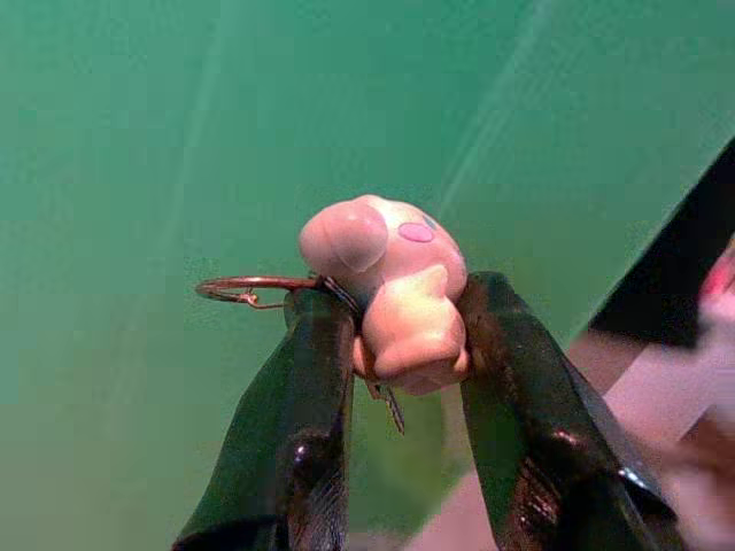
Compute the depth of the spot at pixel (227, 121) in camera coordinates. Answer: Approx. 120 millimetres.
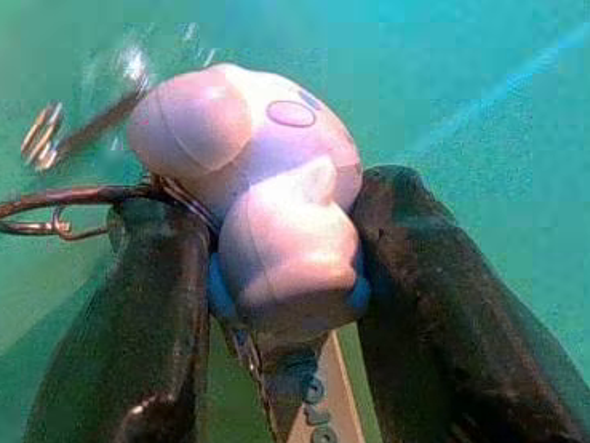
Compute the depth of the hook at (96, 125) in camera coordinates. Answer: Approx. 127 millimetres.
